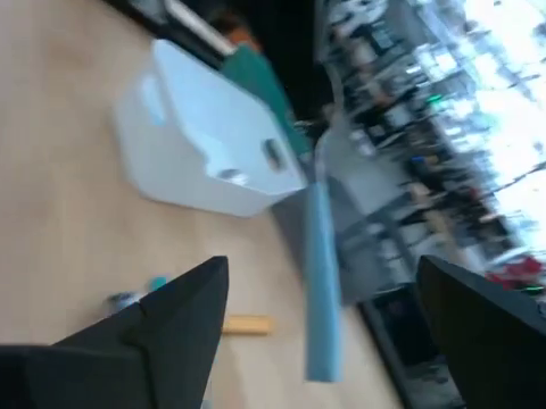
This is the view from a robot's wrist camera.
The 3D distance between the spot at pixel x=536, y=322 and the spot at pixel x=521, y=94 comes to 13.2 feet.
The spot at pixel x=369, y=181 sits 12.5 feet from the camera.
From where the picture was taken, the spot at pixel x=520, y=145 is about 10.5 feet away.
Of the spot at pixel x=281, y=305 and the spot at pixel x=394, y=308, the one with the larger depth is the spot at pixel x=394, y=308.
